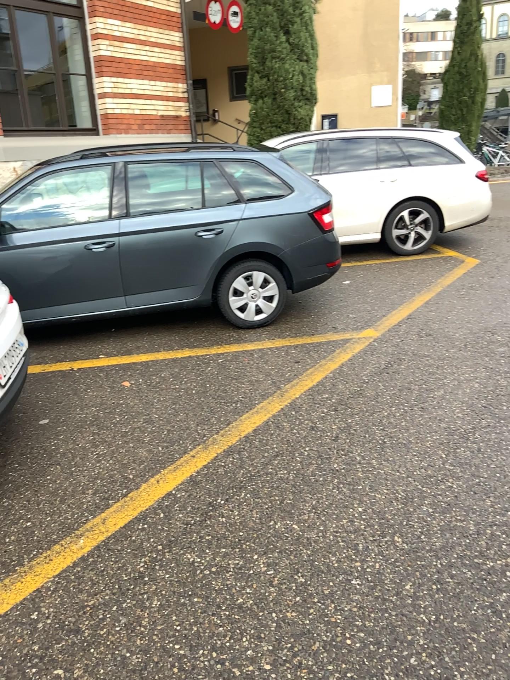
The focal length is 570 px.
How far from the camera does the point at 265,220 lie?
14.8 ft

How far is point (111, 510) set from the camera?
2512 millimetres

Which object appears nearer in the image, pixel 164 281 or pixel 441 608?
pixel 441 608

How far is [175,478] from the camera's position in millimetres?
2684

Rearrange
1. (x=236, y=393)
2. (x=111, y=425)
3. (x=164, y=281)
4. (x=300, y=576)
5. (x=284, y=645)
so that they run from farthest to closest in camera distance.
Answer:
1. (x=164, y=281)
2. (x=236, y=393)
3. (x=111, y=425)
4. (x=300, y=576)
5. (x=284, y=645)

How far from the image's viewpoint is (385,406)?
334 cm

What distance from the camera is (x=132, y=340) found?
4543 millimetres

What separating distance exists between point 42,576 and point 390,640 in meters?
1.28

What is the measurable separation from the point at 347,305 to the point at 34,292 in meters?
2.53

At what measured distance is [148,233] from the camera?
171 inches

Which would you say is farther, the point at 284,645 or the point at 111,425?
the point at 111,425

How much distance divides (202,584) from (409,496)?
3.30 feet

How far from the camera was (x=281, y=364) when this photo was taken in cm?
399

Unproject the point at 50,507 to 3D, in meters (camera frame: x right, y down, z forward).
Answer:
(-0.92, 0.79, 2.56)

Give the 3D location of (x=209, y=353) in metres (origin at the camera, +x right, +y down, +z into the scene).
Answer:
(-0.33, 0.15, 4.20)

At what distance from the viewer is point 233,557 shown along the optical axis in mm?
2205

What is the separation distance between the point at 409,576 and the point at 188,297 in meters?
2.93

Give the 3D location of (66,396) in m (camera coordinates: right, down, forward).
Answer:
(-1.21, 0.41, 3.64)

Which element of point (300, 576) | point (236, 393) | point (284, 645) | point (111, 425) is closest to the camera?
point (284, 645)

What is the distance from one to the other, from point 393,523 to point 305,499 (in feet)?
1.30

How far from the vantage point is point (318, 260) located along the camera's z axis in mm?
4812

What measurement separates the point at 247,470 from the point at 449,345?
2.07 meters

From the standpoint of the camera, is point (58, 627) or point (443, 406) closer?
point (58, 627)
